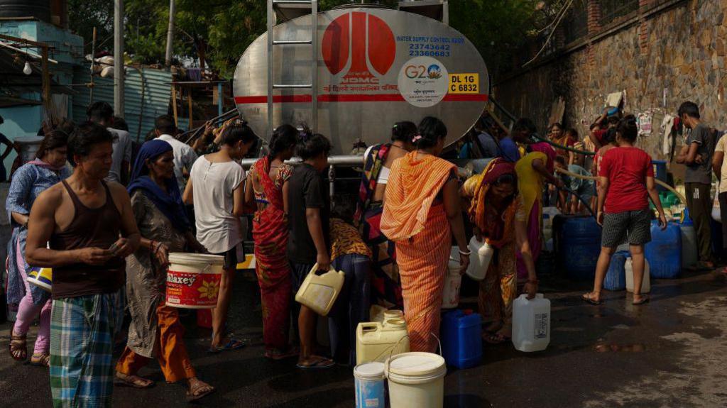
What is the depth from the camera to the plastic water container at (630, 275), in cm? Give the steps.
Edge pixels: (630, 257), (630, 292)
Physical span parallel to the image plane ≈ 36.5 cm
Span in pixels = 292 - 257 = 35 px
Focal length ≈ 690 px
Depth = focal length * physical span / span in pixels = 690 * 36.5 / 35 = 719.6 cm
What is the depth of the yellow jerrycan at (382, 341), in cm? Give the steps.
Edge pixels: (355, 342), (409, 342)
Physical span parallel to the image plane ≈ 33.7 cm
Span in pixels = 409 - 355 = 54 px
Depth = focal length * physical span / span in pixels = 690 * 33.7 / 54 = 430.6 cm
